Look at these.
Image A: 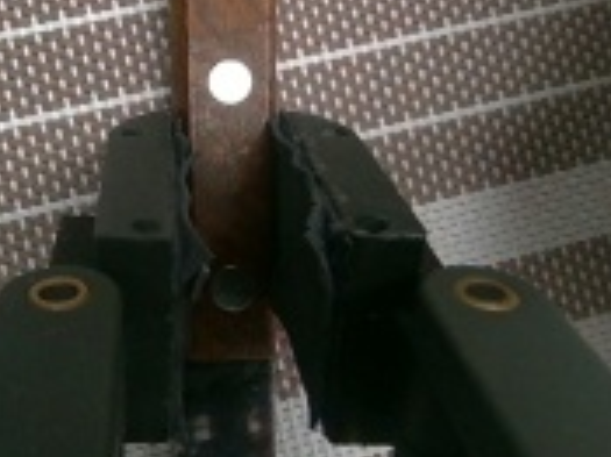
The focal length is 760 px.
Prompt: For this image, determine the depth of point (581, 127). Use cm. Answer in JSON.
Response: {"result_cm": 12.8}

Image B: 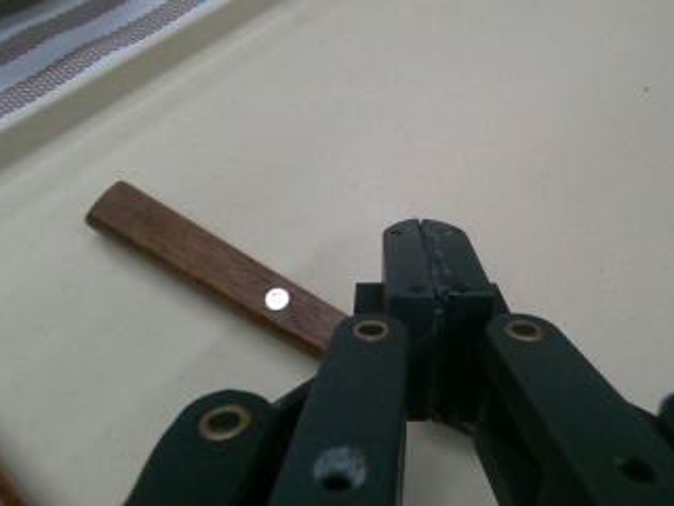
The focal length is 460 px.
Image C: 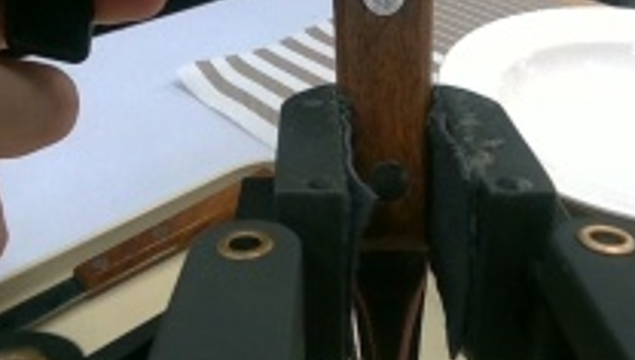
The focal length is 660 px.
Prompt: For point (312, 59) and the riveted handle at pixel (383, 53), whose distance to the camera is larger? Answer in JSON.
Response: {"result": "point (312, 59)"}

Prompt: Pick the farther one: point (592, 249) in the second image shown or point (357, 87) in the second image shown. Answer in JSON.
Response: {"result": "point (357, 87) in the second image shown"}

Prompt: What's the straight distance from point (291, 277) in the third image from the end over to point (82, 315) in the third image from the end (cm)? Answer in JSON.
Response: {"result_cm": 3.0}

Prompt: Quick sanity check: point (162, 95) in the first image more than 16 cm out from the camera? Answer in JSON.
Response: {"result": false}

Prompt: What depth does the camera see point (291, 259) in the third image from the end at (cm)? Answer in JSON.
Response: {"result_cm": 8.9}

